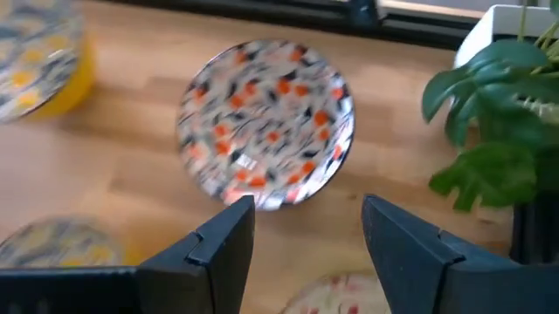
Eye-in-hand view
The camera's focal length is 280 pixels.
- left/right + up/down from the tool axis to the flowered bowl at pixel x=266, y=122
- left 2.4 cm, up 0.6 cm
- If the gripper moves 28 cm in the direction it points, is it still short of the flowered bowl at pixel x=266, y=122, or not? True or false?
- false
